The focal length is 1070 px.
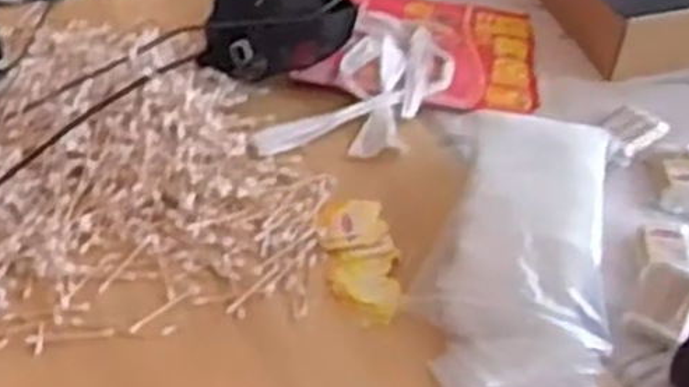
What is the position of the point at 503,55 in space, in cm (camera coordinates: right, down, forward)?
(17.8, -15.4, 119.4)

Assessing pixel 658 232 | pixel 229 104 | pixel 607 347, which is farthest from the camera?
pixel 229 104

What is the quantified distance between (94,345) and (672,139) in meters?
0.620

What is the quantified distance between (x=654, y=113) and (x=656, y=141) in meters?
0.056

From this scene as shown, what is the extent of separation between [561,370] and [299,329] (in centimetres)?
22.3

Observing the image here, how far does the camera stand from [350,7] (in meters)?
1.127

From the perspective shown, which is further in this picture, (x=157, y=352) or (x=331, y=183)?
(x=331, y=183)

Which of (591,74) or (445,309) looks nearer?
(445,309)

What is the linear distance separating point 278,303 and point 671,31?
0.533m

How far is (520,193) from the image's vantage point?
958mm

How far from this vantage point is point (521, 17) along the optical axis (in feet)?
4.133

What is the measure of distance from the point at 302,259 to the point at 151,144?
0.591 ft

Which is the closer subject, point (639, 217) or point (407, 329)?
point (407, 329)

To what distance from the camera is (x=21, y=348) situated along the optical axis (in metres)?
0.871

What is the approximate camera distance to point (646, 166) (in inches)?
42.20

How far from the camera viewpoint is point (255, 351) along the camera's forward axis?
91.2 cm

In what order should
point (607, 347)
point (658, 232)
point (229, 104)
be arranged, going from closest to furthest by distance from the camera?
point (607, 347) < point (658, 232) < point (229, 104)

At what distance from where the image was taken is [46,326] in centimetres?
88.9

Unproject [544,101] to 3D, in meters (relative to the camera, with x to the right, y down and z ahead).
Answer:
(0.215, -0.099, 1.156)

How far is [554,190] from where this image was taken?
37.40 inches

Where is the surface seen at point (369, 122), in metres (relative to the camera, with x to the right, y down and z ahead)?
(0.026, -0.073, 1.093)

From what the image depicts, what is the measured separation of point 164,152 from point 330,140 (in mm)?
179

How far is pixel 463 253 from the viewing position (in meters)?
0.955
